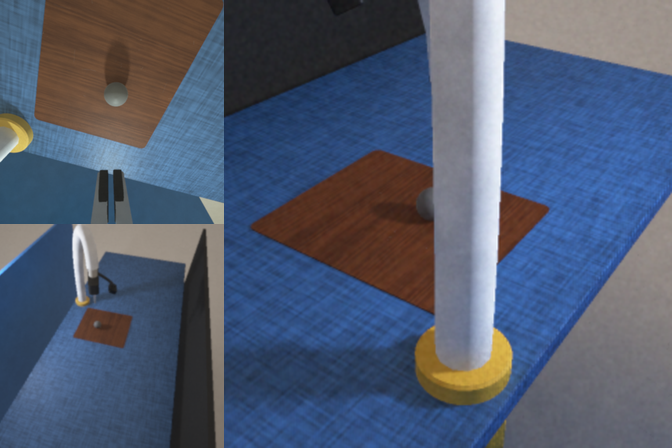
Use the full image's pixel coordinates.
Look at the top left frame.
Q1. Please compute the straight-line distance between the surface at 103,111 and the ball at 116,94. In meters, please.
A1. About 0.070 meters.

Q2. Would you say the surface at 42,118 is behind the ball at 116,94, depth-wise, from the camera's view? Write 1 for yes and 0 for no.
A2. 1

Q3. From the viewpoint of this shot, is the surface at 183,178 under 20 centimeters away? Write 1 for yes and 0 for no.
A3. 0

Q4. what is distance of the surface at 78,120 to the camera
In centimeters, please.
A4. About 29.6 centimeters.

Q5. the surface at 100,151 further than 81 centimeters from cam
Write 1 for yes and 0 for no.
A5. 0

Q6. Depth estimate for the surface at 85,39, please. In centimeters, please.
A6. About 22.9 centimeters.

